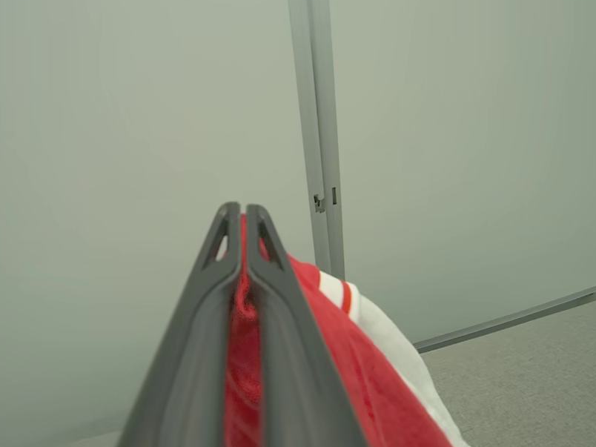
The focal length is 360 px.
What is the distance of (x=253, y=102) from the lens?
1.814ft

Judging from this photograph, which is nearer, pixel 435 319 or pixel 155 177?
pixel 155 177

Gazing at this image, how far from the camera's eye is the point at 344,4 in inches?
22.00

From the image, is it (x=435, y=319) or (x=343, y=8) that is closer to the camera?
(x=343, y=8)

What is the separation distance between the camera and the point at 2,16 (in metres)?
0.389

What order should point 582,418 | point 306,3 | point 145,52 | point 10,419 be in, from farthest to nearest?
point 10,419, point 306,3, point 145,52, point 582,418

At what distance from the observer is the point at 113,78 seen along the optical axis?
18.30 inches

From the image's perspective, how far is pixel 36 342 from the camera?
55.7 centimetres

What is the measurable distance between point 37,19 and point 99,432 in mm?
722

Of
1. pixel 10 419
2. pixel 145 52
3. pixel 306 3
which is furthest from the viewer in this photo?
pixel 10 419

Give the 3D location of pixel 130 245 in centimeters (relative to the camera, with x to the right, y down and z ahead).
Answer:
(-27.0, 3.8, 56.0)

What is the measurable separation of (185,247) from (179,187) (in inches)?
4.12

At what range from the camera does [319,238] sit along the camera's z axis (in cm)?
69.2

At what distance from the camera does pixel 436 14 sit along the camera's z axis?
625mm

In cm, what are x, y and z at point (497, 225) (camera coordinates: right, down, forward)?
(41.9, 0.2, 85.7)

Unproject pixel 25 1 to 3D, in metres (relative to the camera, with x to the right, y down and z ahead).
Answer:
(-0.351, -0.290, 0.394)

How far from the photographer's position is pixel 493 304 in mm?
944

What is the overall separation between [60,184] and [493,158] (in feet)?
2.604

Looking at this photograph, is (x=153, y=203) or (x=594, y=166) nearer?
(x=153, y=203)

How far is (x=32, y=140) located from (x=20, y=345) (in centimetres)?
35.1

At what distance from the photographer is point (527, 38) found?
2.339ft

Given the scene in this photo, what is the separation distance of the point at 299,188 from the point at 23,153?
43.5 cm

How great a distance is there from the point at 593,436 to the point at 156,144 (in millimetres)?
584
